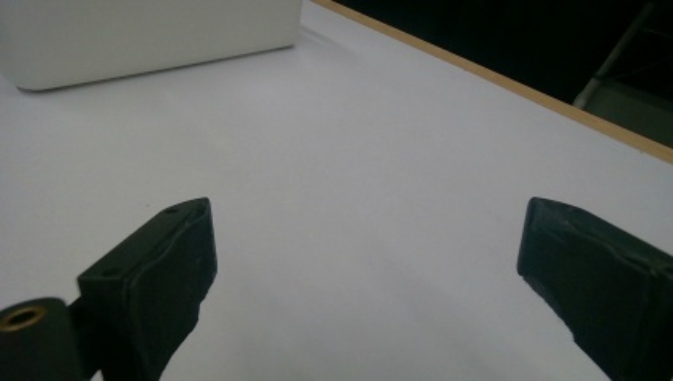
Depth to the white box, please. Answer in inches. I'd estimate 9.5 inches.
